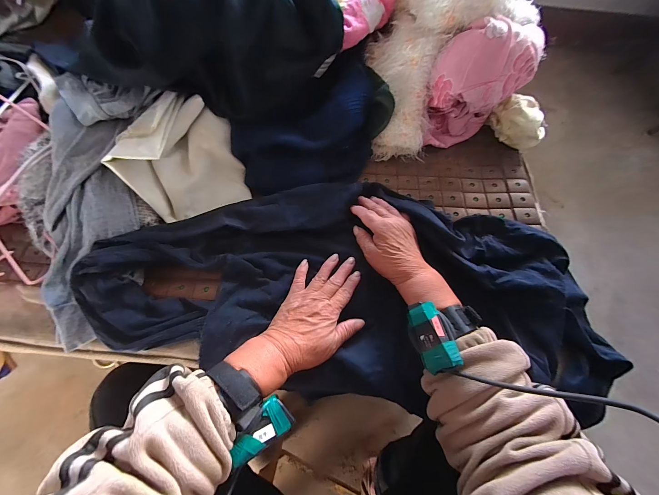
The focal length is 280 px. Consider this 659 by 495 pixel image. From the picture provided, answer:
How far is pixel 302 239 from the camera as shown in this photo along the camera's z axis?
0.419m

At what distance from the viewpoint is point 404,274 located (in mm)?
364

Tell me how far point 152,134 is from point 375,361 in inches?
17.01

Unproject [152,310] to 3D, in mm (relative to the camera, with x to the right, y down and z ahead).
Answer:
(-238, 84, 374)

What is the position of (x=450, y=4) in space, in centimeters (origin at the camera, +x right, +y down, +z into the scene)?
(19.0, -38.1, 43.6)

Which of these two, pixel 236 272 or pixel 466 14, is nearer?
pixel 236 272

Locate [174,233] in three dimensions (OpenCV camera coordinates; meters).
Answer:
(-0.226, -0.021, 0.406)

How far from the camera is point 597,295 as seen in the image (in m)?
1.034

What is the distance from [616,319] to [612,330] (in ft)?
0.165

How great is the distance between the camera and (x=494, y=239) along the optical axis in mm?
413

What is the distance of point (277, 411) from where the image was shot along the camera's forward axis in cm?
29.5

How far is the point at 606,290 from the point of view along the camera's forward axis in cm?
99.7

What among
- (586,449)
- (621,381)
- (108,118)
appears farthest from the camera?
(621,381)

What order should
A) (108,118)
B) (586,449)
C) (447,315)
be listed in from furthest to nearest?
(108,118), (447,315), (586,449)

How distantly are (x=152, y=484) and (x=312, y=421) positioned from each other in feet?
2.505

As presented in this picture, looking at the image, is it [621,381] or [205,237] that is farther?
[621,381]

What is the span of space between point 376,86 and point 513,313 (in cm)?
40.8

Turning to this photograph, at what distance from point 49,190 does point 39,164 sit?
0.060 meters

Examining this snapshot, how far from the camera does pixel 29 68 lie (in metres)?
0.495

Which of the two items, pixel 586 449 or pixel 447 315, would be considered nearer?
pixel 586 449

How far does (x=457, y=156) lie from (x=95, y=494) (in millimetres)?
607

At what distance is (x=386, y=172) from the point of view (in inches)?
19.60

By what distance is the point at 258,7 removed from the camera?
0.392 metres
